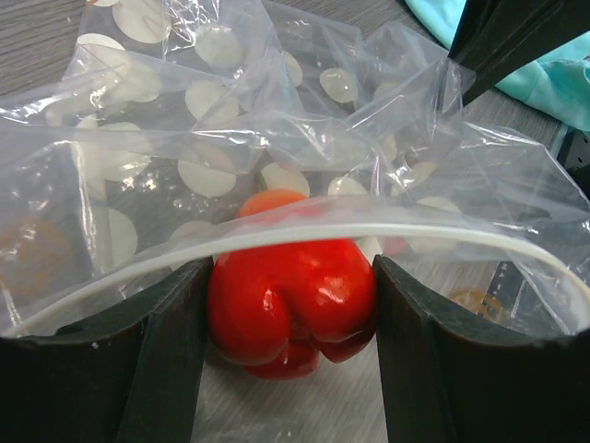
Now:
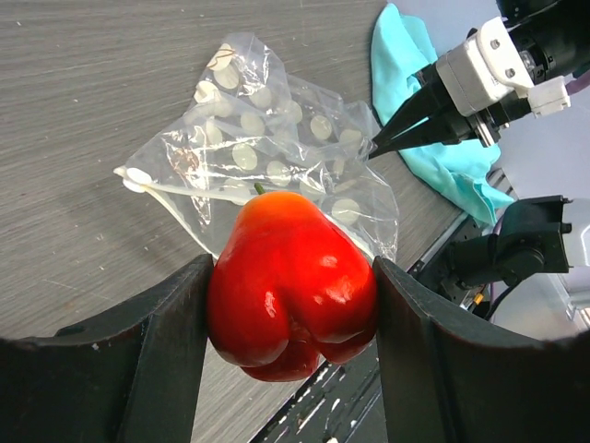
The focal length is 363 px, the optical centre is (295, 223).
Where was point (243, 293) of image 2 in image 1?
moved
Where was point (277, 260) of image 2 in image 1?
moved
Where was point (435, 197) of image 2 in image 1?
[518, 110]
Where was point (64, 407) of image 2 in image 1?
on the gripper
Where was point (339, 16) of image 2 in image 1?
out of view
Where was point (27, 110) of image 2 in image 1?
out of view
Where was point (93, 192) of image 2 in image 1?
out of view
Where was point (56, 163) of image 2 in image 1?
out of view
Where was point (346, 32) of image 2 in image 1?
out of view
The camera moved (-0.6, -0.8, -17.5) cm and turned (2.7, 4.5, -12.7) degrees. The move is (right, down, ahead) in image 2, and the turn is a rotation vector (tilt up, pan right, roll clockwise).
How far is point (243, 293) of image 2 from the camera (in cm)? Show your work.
Same point in image 1: it moved, so can't triangulate
Depth ≈ 11.2 cm
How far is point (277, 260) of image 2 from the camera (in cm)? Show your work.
Same point in image 1: it moved, so can't triangulate
Depth ≈ 11.7 cm
